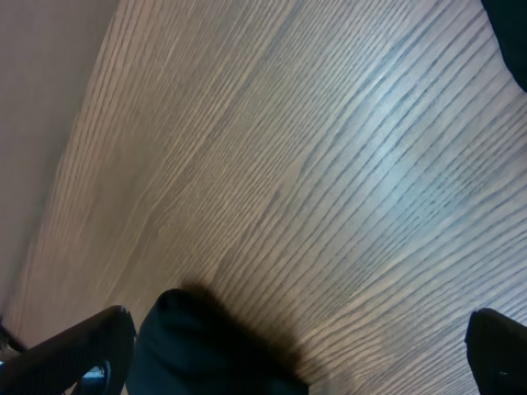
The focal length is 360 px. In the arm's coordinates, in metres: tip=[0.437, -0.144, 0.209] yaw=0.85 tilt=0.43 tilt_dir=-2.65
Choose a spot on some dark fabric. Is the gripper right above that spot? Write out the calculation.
Dark fabric: pixel (199, 358)
Spot straight below the gripper: (406, 171)
Offset right in the picture: about -0.181 m
Offset up in the picture: about -0.202 m
Picture right, in the arm's axes = (cos(yaw), sin(yaw)) = (cos(0.85), sin(0.85)) = (0.660, 0.751)
Picture up, in the arm's axes = (-sin(yaw), cos(yaw)) = (-0.751, 0.660)
Move = offset right * picture right + offset up * picture up = -0.181 * (0.660, 0.751) + (-0.202) * (-0.751, 0.660) = (0.032, -0.269) m
Goal = tip + move = (0.437, -0.144) + (0.032, -0.269) = (0.469, -0.413) m
Distance to move = sqrt(0.032^2 + (-0.269)^2) = 0.271 m
Lined up (within 0.02 m)? 0.271 >= 0.02, so no
